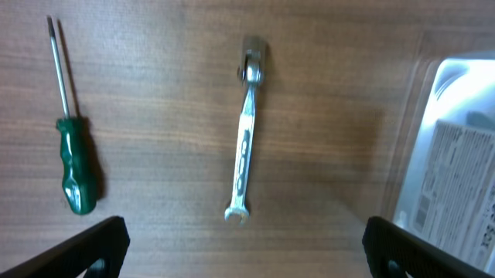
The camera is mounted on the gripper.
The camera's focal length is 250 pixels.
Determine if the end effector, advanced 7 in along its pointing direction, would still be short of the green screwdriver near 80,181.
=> No
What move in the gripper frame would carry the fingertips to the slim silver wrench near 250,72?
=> 0.1 in right, then 1.7 in up, then 3.2 in forward
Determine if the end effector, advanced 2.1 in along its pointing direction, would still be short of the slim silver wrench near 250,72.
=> Yes
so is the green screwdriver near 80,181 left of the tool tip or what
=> Yes
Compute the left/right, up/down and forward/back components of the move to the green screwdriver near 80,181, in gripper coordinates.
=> 4.7 in left, then 1.3 in down, then 3.0 in forward
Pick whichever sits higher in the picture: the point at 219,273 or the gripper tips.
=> The gripper tips
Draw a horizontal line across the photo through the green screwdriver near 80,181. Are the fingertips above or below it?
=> Below
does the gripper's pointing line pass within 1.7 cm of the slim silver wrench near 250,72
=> No
